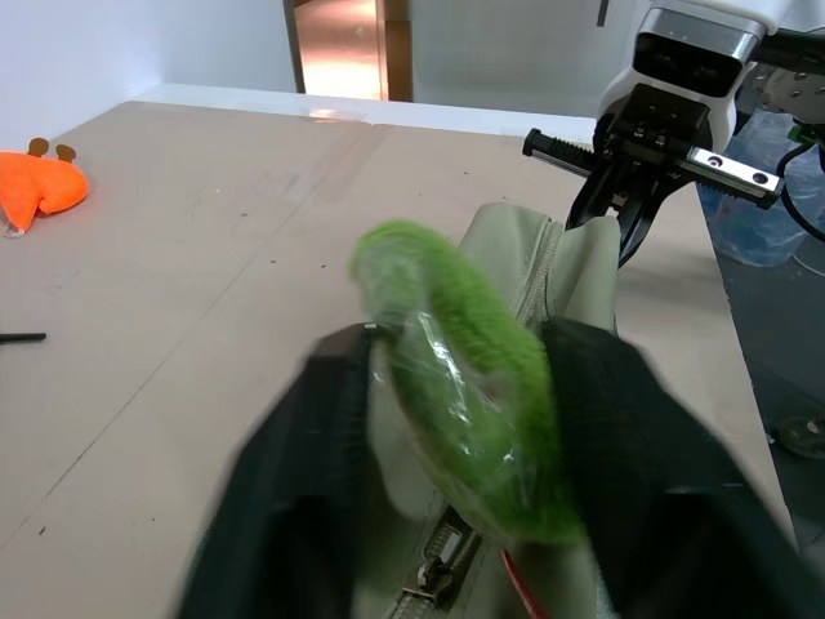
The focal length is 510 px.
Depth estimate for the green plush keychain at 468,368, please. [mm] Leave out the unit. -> 99
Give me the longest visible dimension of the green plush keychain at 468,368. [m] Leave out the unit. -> 0.070
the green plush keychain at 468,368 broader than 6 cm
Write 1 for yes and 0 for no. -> 0
